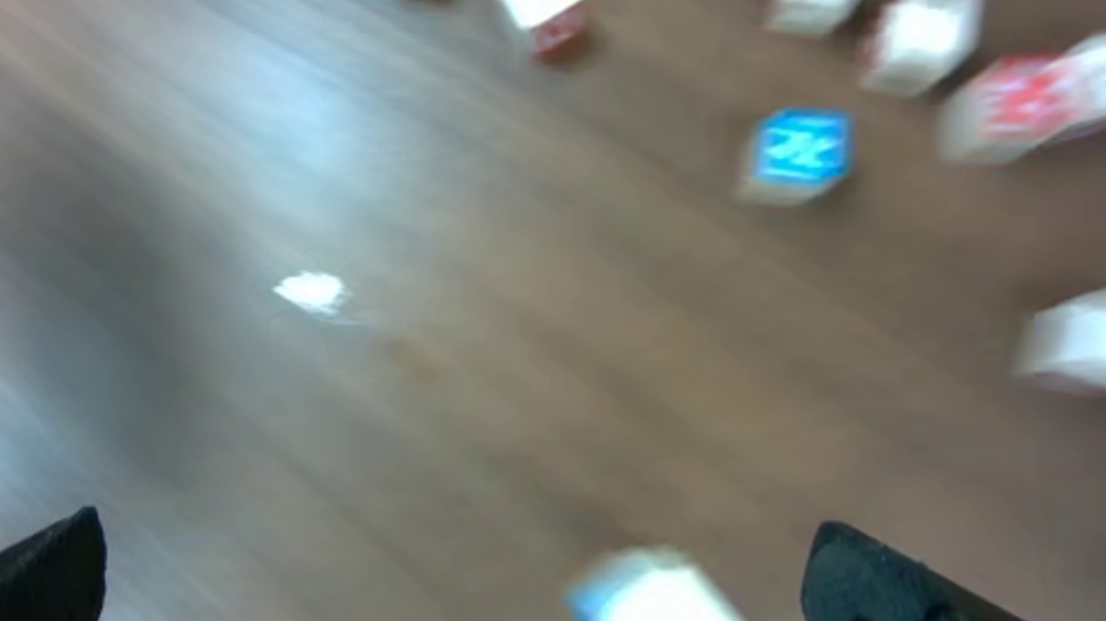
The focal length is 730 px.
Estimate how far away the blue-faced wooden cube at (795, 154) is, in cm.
34.9
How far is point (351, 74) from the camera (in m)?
0.41
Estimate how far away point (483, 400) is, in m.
0.36
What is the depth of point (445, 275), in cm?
37.3
